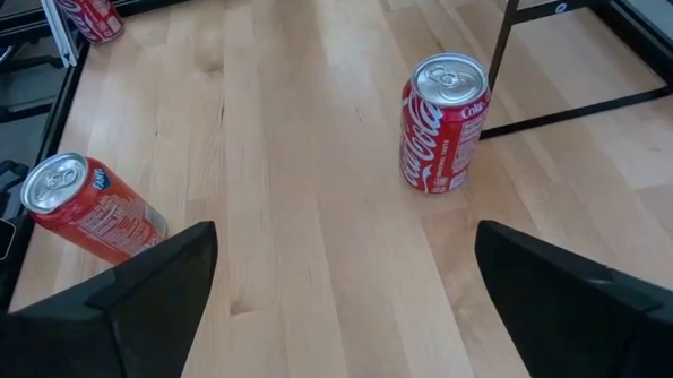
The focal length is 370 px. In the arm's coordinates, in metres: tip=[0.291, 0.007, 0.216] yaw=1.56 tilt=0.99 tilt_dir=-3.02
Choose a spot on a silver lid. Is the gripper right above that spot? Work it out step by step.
Silver lid: pixel (57, 177)
Where the gripper would land: (383, 369)
Gap right in the picture ~ -0.234 m
Gap up in the picture ~ 0.120 m
Picture right, in the arm's axes = (cos(yaw), sin(yaw)) = (cos(1.56), sin(1.56)) = (0.011, 1.000)
Picture up, in the arm's axes = (-sin(yaw), cos(yaw)) = (-1.000, 0.011)
Move = gap right * picture right + gap up * picture up = -0.234 * (0.011, 1.000) + 0.120 * (-1.000, 0.011) = (-0.123, -0.233) m
Target = tip + move = (0.291, 0.007) + (-0.123, -0.233) = (0.168, -0.226) m
Distance to move = sqrt((-0.123)**2 + (-0.233)**2) = 0.263 m
Lined up (within 0.02 m)? 0.263 >= 0.02, so no
